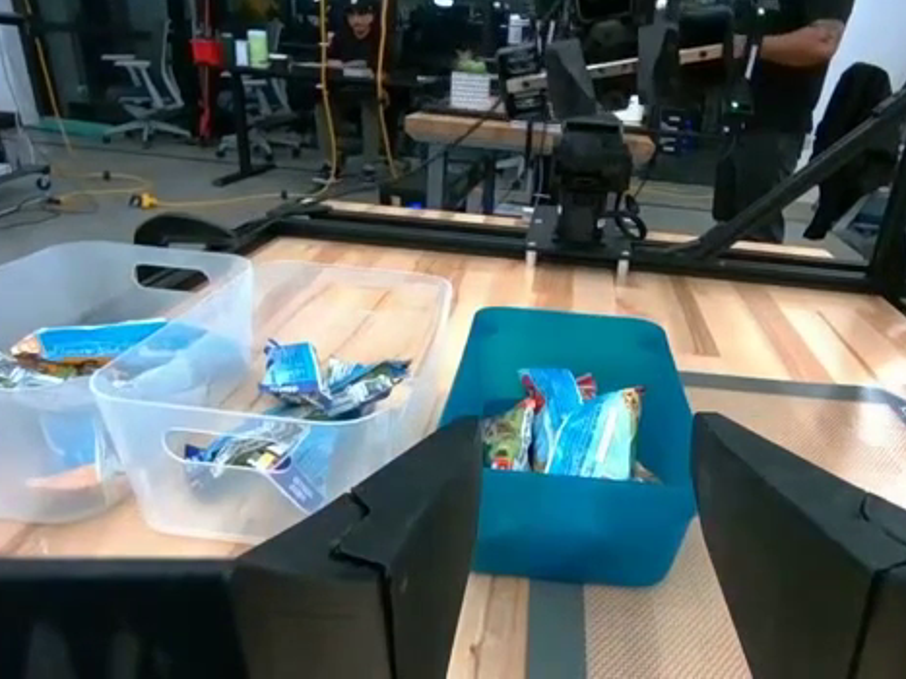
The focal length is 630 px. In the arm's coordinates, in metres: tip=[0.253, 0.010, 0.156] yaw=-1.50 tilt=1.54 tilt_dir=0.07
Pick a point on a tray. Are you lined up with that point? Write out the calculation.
Tray: at (569, 546)
Where the gripper would land if lowered vertically: below the image
Gap right in the image ≈ 0.018 m
Gap up in the image ≈ 0.134 m
Image right, in the arm's axes = (cos(yaw), sin(yaw)) = (cos(-1.50), sin(-1.50)) = (0.071, -0.997)
Image up, in the arm's axes = (-sin(yaw), cos(yaw)) = (0.997, 0.071)
Move = gap right * image right + gap up * image up = 0.018 * (0.071, -0.997) + 0.134 * (0.997, 0.071) = (0.135, -0.008) m
Goal = tip + move = (0.253, 0.010) + (0.135, -0.008) = (0.388, 0.002) m
Distance to move = sqrt(0.135^2 + (-0.008)^2) = 0.135 m
Lined up (within 0.02 m)? 0.135 >= 0.02, so no
